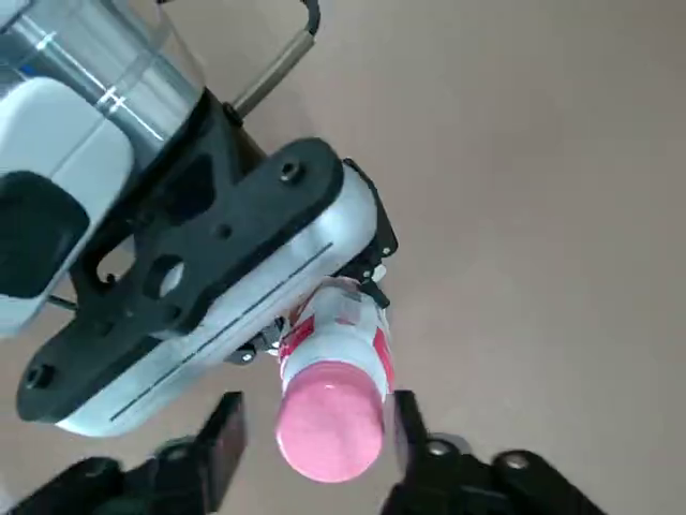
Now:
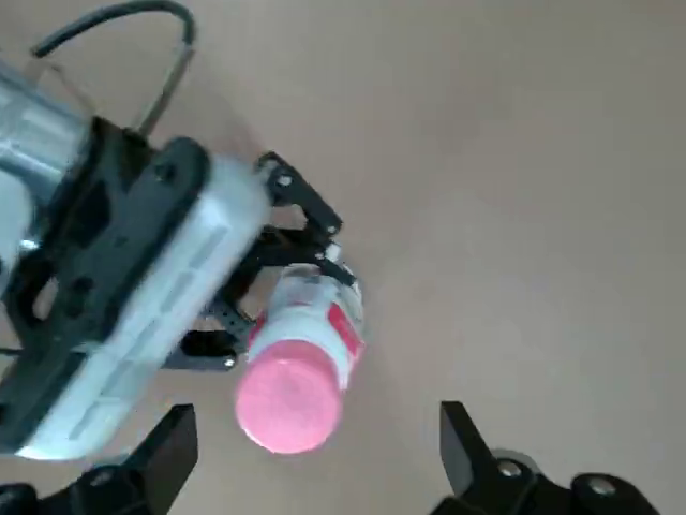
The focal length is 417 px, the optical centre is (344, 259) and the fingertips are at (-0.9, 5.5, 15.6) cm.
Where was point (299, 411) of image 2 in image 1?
[341, 440]
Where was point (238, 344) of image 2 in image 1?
[261, 341]
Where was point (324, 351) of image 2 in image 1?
[370, 380]
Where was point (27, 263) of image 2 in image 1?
[108, 223]
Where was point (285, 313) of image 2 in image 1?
[332, 330]
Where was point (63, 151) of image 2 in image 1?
[170, 118]
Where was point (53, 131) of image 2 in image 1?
[166, 95]
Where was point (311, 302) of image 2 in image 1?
[356, 322]
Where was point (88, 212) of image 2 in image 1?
[182, 187]
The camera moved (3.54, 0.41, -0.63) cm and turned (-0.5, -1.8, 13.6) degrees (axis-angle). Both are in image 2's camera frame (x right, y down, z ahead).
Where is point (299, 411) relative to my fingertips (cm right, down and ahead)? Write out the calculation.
In image 1: (341, 440)
Lens distortion: small
Corrected for the turn = (341, 440) rotated by (0.5, 1.8, -13.6) degrees = (396, 430)
Shift in x = 396 - 299 = 97 px
Pixels from centre = 396 - 344 = 52 px
Depth = (focal length · move right - pixels from centre · move ahead) / shift = (417 · 3.54 - 52 · (-0.63)) / 97 = (1476.18 - (-32.76)) / 97 = 1508.94 / 97 = 15.6 cm
Right of the camera = (x - centre x) · depth / focal length = (299 - 344) · 15.6 / 417 = -1.7 cm
Down from the camera = (y - centre y) · depth / focal length = (411 - 259) · 15.6 / 417 = 5.7 cm
Offset = (right, down, depth) - fingertips = (-1.7, 5.7, 15.6) - (-0.9, 5.5, 15.6) = (-0.8, 0.2, 0.0) cm
Between the fingers? yes
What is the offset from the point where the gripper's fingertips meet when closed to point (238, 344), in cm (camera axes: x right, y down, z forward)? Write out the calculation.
In image 1: (261, 341)
Lens distortion: small
Corrected for the turn = (261, 341) rotated by (0.5, 1.8, -13.6) degrees = (296, 352)
Shift in x = 296 - 238 = 58 px
Pixels from centre = 296 - 344 = -48 px
Depth = (focal length · move right - pixels from centre · move ahead) / shift = (417 · 3.54 - (-48) · (-0.63)) / 58 = (1476.18 - 30.24) / 58 = 1445.94 / 58 = 24.9 cm
Right of the camera = (x - centre x) · depth / focal length = (238 - 344) · 24.9 / 417 = -6.3 cm
Down from the camera = (y - centre y) · depth / focal length = (344 - 259) · 24.9 / 417 = 5.1 cm
Offset = (right, down, depth) - fingertips = (-6.3, 5.1, 24.9) - (-0.9, 5.5, 15.6) = (-5.4, -0.4, 9.3) cm
Between the fingers? no
